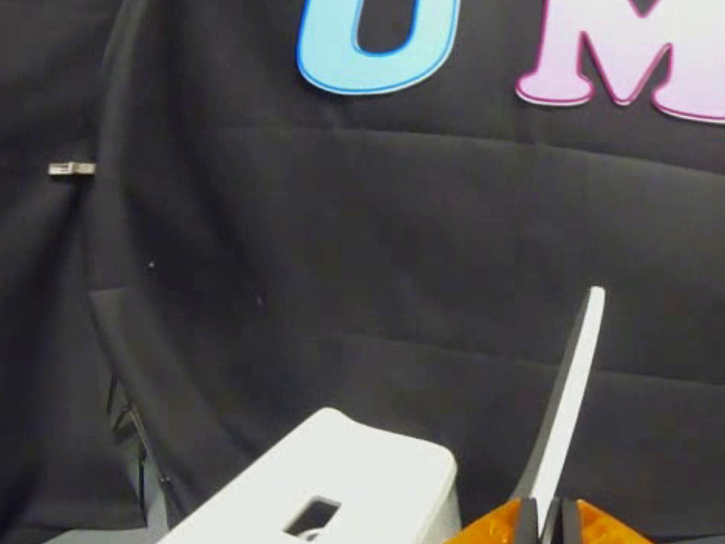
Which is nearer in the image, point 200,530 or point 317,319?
point 200,530

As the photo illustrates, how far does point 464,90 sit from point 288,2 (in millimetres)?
431

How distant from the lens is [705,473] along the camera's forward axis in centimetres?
69.2

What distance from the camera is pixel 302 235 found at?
90.5 cm

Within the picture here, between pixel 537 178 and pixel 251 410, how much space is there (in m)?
0.786

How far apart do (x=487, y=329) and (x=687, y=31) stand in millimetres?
658

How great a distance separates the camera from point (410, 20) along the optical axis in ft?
2.533

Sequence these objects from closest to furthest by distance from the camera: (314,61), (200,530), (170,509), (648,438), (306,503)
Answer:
1. (200,530)
2. (306,503)
3. (648,438)
4. (314,61)
5. (170,509)

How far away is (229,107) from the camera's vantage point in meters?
0.923

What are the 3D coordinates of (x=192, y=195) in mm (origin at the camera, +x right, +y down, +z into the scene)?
(-360, -175, 996)

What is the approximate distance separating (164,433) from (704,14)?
1.444 metres

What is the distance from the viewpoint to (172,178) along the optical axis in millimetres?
1004

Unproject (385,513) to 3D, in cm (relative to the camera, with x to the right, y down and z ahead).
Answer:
(0.4, 24.5, 41.1)

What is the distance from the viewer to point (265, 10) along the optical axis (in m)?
0.873

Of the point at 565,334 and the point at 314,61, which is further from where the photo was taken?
the point at 314,61

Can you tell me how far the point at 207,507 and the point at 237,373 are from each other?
0.655 meters

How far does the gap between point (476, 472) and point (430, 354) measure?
28.2 cm

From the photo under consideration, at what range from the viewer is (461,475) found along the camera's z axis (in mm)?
885

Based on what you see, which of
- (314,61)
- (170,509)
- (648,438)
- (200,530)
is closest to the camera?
(200,530)

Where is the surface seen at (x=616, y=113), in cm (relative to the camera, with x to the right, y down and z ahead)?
(36.4, -28.7, 66.7)

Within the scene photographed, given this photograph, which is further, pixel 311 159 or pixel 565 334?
pixel 311 159

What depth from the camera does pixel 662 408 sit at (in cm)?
70.2

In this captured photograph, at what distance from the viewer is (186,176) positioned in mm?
993
